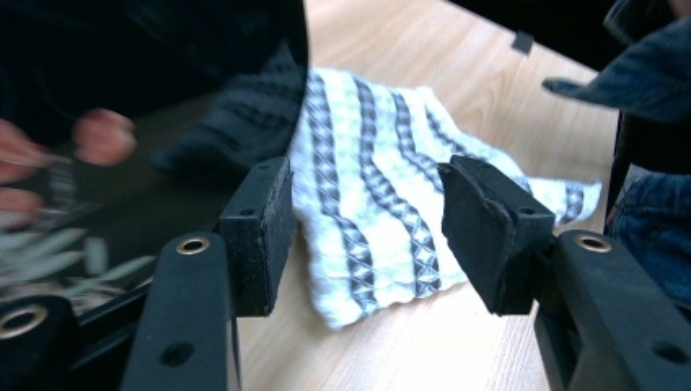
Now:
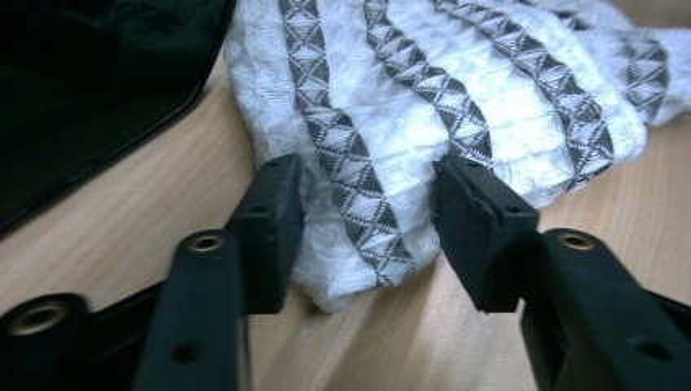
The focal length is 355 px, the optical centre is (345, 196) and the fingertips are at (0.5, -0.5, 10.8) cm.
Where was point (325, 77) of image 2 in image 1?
[337, 199]
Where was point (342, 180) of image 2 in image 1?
[353, 255]
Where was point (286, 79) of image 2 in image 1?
[316, 199]
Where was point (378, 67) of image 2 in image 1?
[368, 194]
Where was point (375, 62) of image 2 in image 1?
[366, 190]
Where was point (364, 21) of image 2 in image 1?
[359, 164]
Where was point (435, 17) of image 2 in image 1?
[402, 162]
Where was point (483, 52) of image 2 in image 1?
[429, 189]
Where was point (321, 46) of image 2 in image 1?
[336, 181]
